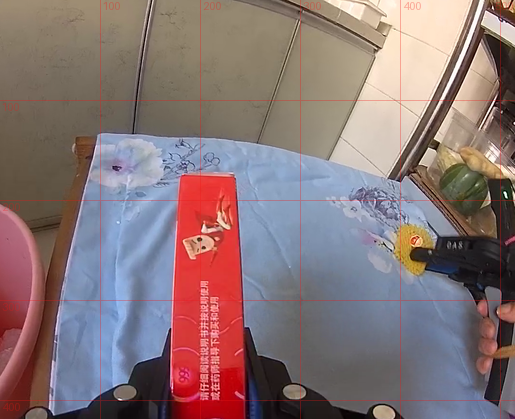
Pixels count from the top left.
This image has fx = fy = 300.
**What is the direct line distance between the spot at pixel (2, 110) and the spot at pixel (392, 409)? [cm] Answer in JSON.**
{"result_cm": 75.6}

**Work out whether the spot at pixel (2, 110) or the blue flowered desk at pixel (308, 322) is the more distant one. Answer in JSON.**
{"result": "spot at pixel (2, 110)"}

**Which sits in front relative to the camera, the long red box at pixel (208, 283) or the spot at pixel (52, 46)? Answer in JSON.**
{"result": "long red box at pixel (208, 283)"}

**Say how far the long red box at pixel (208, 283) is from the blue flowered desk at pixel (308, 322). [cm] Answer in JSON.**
{"result_cm": 15.3}

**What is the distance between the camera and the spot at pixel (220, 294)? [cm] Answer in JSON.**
{"result_cm": 9.4}

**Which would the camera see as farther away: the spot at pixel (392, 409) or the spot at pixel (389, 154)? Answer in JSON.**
{"result": "spot at pixel (389, 154)"}

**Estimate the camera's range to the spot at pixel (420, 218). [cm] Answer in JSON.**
{"result_cm": 44.1}

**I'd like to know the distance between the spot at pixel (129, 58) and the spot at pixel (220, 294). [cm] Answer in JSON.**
{"result_cm": 65.7}

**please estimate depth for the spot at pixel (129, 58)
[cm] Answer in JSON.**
{"result_cm": 56.3}

